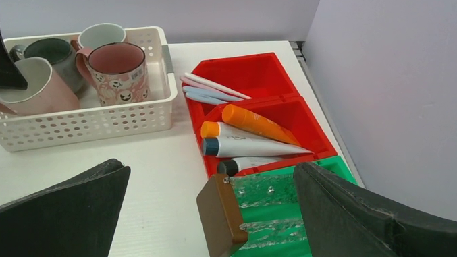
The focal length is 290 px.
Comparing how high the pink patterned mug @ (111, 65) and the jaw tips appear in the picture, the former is higher.
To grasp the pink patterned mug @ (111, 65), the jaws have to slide left.
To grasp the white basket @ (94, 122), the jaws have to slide left.
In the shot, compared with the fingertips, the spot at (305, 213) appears lower.
